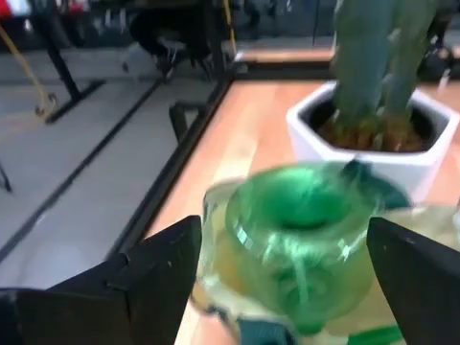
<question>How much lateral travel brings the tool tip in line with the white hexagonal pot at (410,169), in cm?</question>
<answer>10.6 to the right</answer>
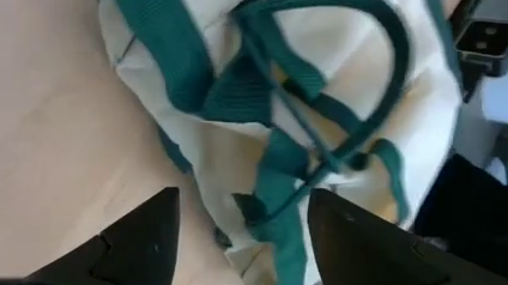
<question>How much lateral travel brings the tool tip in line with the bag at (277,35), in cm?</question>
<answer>1.6 to the right</answer>
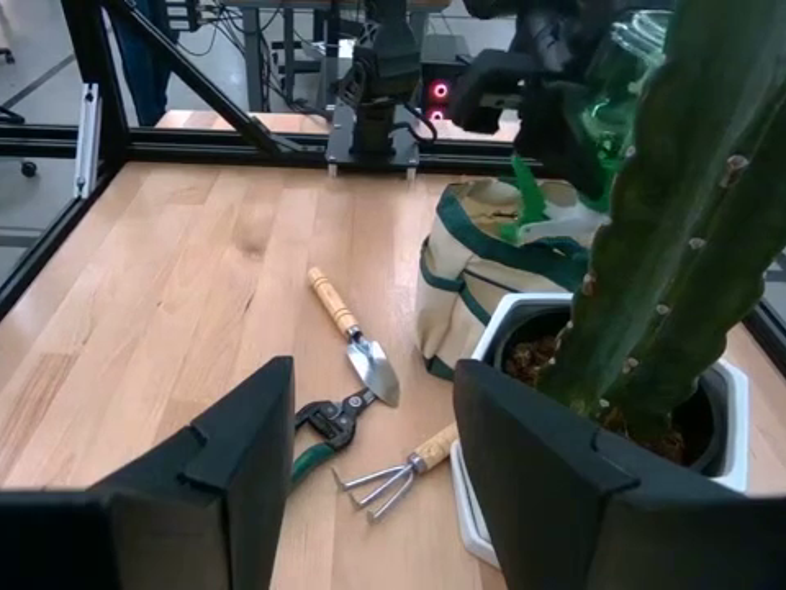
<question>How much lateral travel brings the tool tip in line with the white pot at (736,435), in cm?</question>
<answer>19.9 to the right</answer>
